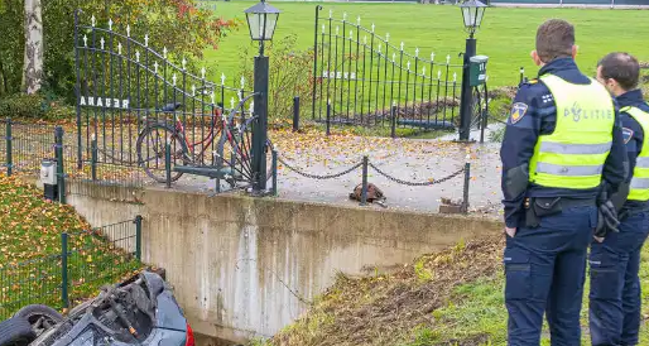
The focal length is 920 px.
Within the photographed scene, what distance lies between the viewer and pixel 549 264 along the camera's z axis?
5.52 meters

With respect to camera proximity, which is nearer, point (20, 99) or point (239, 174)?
point (239, 174)

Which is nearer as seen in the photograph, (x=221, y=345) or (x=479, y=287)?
(x=479, y=287)

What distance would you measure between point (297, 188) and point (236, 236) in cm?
117

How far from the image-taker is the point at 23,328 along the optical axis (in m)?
9.70

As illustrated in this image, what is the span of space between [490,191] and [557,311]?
7223 millimetres

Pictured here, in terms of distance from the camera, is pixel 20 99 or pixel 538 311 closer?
pixel 538 311

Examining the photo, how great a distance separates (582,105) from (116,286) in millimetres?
5894

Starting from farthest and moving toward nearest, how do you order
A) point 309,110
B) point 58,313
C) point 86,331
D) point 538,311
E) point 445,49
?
point 445,49, point 309,110, point 58,313, point 86,331, point 538,311

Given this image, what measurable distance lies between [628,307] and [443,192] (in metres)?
6.33

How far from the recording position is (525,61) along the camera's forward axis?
3851 centimetres

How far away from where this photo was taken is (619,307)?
6171mm

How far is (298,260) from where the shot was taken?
11837mm

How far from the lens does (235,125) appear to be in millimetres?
12369

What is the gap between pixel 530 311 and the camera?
5.52 metres

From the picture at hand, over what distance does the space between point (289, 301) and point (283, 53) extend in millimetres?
15139

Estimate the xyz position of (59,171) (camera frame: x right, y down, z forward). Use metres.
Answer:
(-4.11, -0.04, 13.93)

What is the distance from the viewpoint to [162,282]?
32.7 ft

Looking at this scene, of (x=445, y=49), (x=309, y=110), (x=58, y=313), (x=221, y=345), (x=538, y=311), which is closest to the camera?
(x=538, y=311)

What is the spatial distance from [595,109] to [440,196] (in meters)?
6.94

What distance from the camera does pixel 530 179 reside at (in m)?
5.42

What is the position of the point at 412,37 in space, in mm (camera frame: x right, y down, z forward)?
(4287, -6787, 48237)

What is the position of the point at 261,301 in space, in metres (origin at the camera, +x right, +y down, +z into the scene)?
(-0.84, 1.71, 12.16)
